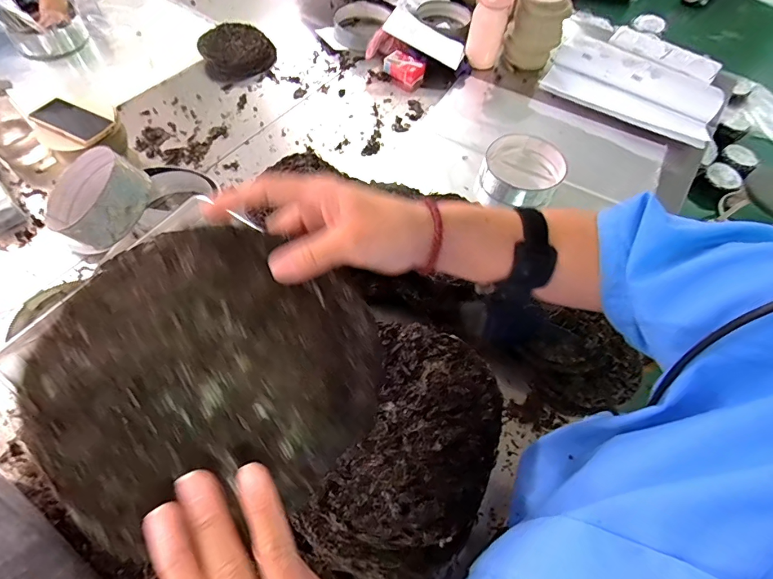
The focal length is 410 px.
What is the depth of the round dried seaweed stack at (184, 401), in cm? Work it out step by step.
Edges: (39, 466), (365, 302)
Physical size ≈ 22.4 cm
Size in pixels = √((365 - 39)² + (466 - 302)²) = 365 px
Distance from the camera = focal length · physical size / size in pixels = 410 · 22.4 / 365 = 25.2 cm
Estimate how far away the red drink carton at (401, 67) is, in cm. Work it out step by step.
Edges: (383, 59), (423, 79)
Physical size ≈ 13.1 cm
Size in pixels = √((423 - 383)² + (79 - 59)²) = 45 px
Distance from the camera = focal length · physical size / size in pixels = 410 · 13.1 / 45 = 119.4 cm
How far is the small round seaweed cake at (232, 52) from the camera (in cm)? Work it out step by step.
Edges: (197, 48), (276, 48)
Physical size ≈ 23.2 cm
Size in pixels = 276 - 197 = 79 px
Distance from the camera = focal length · physical size / size in pixels = 410 · 23.2 / 79 = 120.4 cm
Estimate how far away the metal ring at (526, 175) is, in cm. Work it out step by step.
Edges: (478, 172), (567, 172)
Physical size ≈ 22.4 cm
Size in pixels = 567 - 478 = 89 px
Distance from the camera = focal length · physical size / size in pixels = 410 · 22.4 / 89 = 103.2 cm
